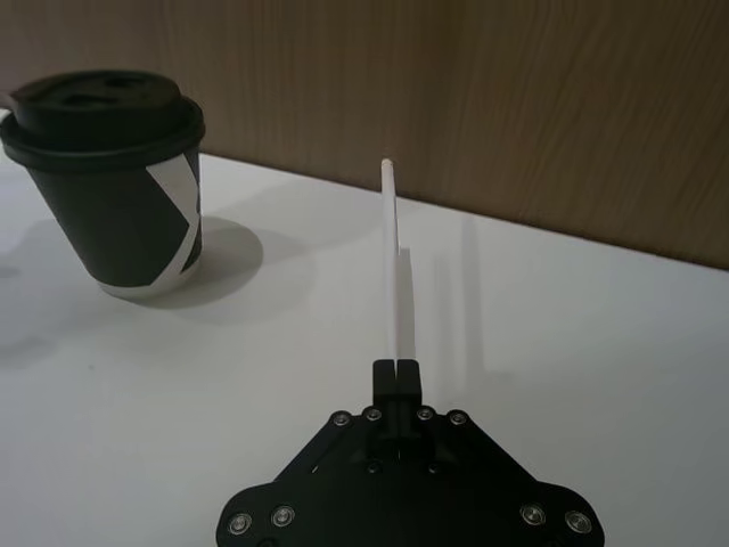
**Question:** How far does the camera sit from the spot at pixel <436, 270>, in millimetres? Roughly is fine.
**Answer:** 303 millimeters.

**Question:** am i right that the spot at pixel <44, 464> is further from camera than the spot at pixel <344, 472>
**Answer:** Yep.

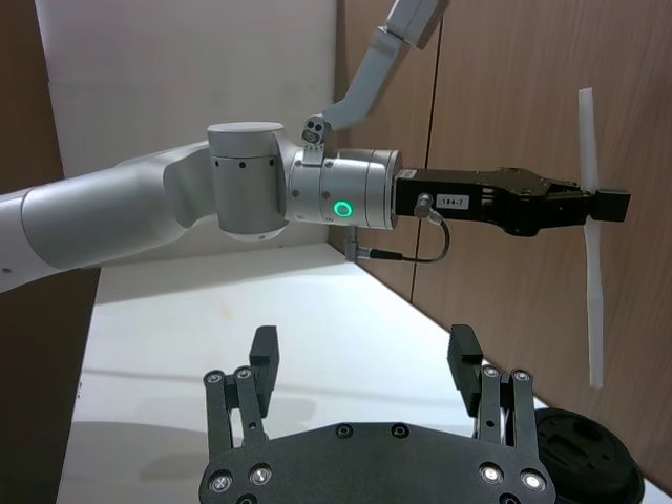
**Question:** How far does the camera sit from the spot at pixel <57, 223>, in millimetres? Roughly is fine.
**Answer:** 285 millimeters.

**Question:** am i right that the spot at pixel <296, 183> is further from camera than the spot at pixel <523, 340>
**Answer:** Nope.

